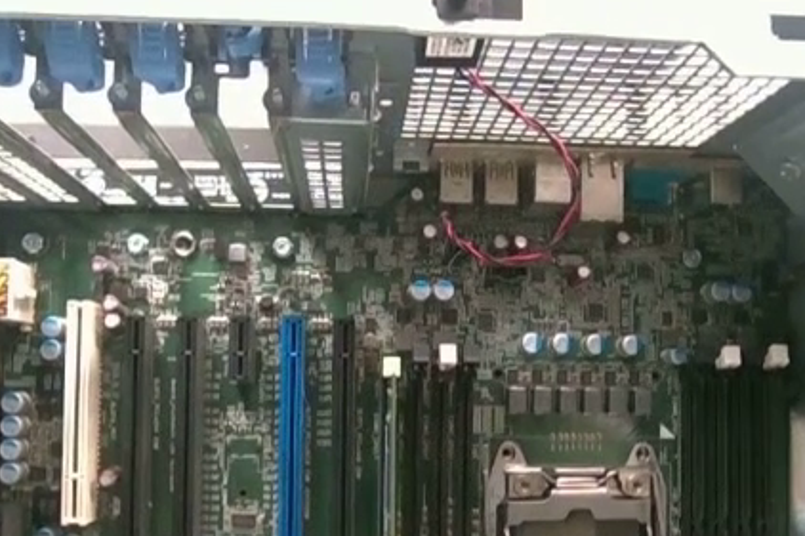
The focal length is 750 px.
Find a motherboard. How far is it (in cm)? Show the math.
Position in the image: (313, 453)
Opposite edges: (25, 500), (684, 457)
Span in pixels = √((684 − 25)² + (500 − 457)²) = 660 px
True span ≈ 26.8 cm
Depth = focal length × true span / span in pixels = 750 × 26.8 / 660 = 30.5 cm
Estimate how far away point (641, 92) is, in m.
0.231
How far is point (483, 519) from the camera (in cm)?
30.3
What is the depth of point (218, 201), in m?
0.293
